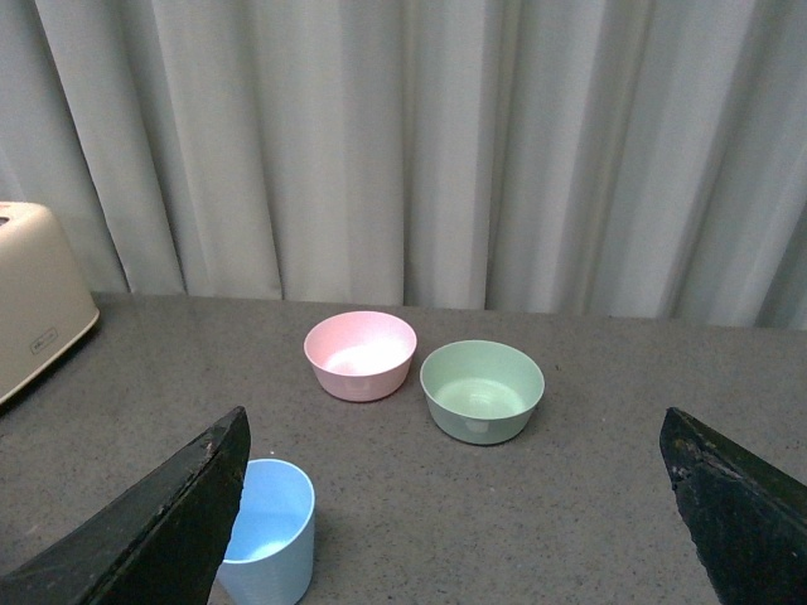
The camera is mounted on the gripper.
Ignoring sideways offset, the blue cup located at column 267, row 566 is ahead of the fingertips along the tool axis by 10.3 cm.
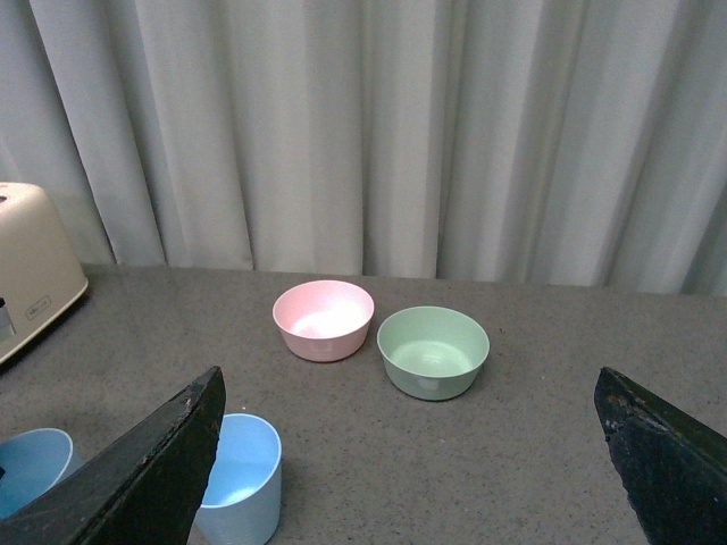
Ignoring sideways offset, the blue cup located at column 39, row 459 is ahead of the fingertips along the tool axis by 14.4 cm.
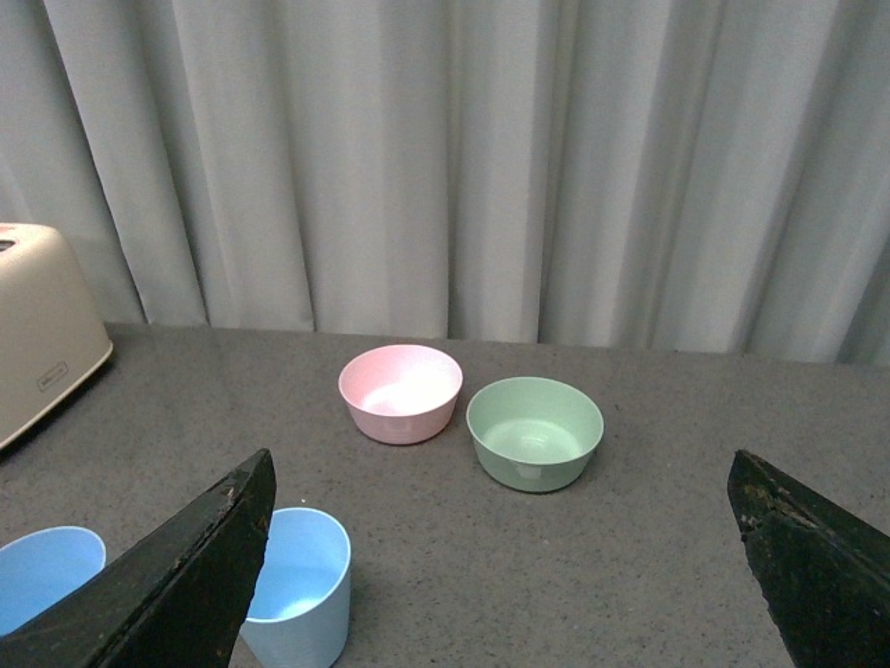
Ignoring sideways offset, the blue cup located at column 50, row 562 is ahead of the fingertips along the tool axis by 14.4 cm.
